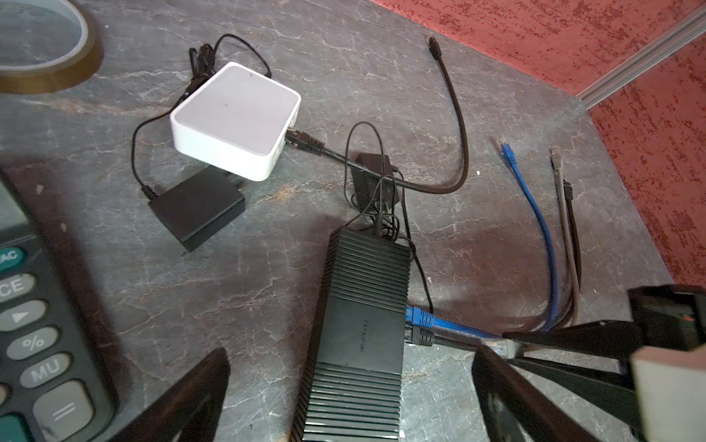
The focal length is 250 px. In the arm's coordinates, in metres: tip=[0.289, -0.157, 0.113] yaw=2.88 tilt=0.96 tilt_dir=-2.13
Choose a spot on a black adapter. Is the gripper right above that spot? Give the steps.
Black adapter: at (197, 209)
Where the gripper would land: (293, 354)
Error right in the image ~ -0.077 m
Error up in the image ~ 0.085 m
Image right, in the arm's axes = (cos(yaw), sin(yaw)) = (cos(2.88), sin(2.88)) = (-0.966, 0.259)
Image up, in the arm's axes = (-sin(yaw), cos(yaw)) = (-0.259, -0.966)
Move = error right * image right + error up * image up = -0.077 * (-0.966, 0.259) + 0.085 * (-0.259, -0.966) = (0.052, -0.102) m
Goal = tip + move = (0.289, -0.157) + (0.052, -0.102) = (0.341, -0.259) m
Length of the move = sqrt(0.052**2 + (-0.102)**2) = 0.114 m
Lined up (within 0.02 m)? 0.114 >= 0.02, so no
